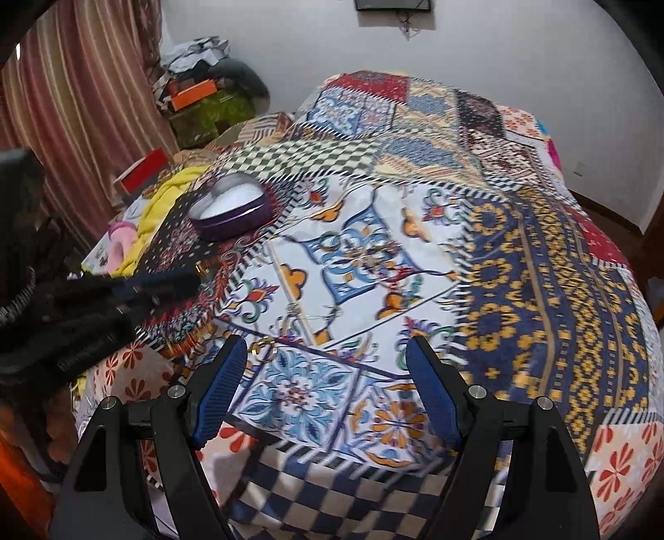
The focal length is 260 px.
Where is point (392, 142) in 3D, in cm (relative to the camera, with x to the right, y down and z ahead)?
(10.6, -20.1, 34.5)

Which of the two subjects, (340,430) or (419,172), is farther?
(419,172)

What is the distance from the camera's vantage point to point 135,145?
122.5cm

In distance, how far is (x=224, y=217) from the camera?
0.259 metres

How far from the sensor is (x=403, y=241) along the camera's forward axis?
9.36 inches

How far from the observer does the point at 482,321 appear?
0.145m

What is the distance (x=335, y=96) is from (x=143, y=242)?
58.9 centimetres

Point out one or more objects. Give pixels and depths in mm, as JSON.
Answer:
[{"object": "bed", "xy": [519, 258], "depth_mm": 172}]

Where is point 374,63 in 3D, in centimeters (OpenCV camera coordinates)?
(28.5, -118.6, 105.7)

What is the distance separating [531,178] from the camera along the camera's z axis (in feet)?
1.248

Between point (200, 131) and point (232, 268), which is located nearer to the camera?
point (232, 268)

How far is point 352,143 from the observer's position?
334mm

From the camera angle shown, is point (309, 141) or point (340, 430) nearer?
point (340, 430)

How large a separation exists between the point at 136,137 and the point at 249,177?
167.2 cm

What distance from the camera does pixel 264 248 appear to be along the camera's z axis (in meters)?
0.249

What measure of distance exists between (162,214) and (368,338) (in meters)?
0.470

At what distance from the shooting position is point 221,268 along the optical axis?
0.783 ft

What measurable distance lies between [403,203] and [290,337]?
17.1 cm
